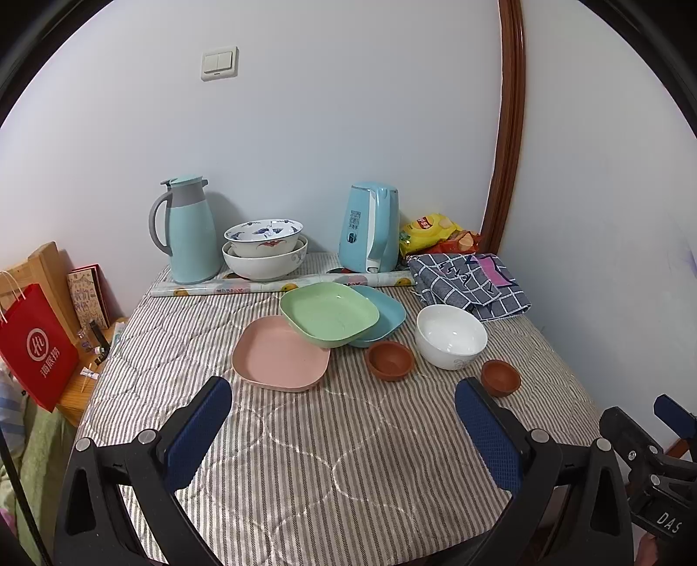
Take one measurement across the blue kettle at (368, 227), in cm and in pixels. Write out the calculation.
Real size ≈ 12.9 cm
Edge pixels: (343, 223), (399, 232)
Apparent size = sqrt((399 - 343)^2 + (232 - 223)^2) = 57 px
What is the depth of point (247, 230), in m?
0.612
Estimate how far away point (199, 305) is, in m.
0.490
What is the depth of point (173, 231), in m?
0.476
